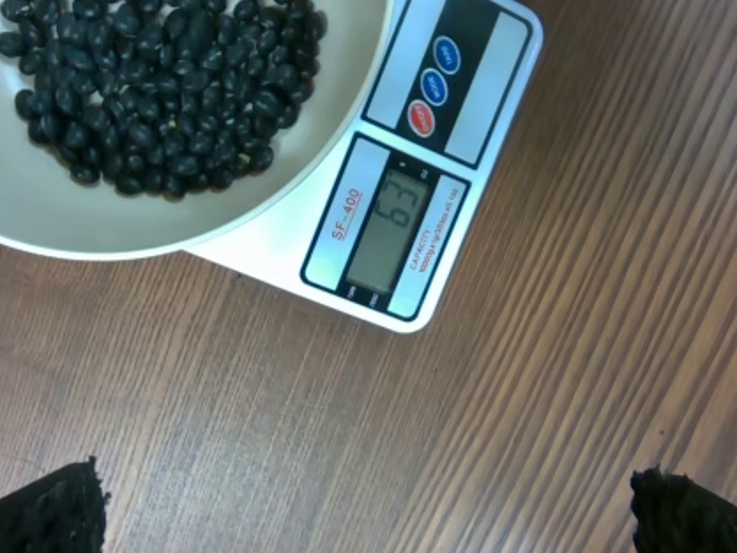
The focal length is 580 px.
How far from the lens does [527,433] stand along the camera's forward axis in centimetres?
28.0

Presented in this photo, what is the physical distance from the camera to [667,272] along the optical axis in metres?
0.276

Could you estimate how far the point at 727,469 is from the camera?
0.933 ft

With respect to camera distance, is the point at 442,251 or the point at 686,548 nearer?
the point at 686,548

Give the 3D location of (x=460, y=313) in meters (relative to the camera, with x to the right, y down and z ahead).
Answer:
(0.044, 0.018, 0.274)

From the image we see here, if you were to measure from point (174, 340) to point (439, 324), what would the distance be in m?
0.126

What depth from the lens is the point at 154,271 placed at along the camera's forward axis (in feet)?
0.882

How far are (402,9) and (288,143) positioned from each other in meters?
0.078

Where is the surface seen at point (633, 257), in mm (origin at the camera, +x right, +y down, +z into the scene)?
(129, -9, 275)

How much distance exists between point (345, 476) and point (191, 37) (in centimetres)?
20.4

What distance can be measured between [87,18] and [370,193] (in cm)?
12.6

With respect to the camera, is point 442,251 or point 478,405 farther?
point 478,405

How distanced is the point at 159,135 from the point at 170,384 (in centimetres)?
11.8

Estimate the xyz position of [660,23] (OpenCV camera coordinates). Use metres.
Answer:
(0.137, -0.118, 0.267)

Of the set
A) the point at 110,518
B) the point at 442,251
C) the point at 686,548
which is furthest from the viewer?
the point at 110,518

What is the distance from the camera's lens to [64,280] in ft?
0.879

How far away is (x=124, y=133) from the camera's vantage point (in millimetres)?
219

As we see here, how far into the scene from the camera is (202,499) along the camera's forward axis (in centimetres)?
27.7

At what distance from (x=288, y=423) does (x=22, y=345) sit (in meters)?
0.129

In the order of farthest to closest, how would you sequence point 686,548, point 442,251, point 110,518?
1. point 110,518
2. point 442,251
3. point 686,548

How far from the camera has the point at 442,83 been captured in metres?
0.248

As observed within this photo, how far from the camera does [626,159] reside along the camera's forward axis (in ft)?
0.889

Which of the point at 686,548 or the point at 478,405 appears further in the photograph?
the point at 478,405
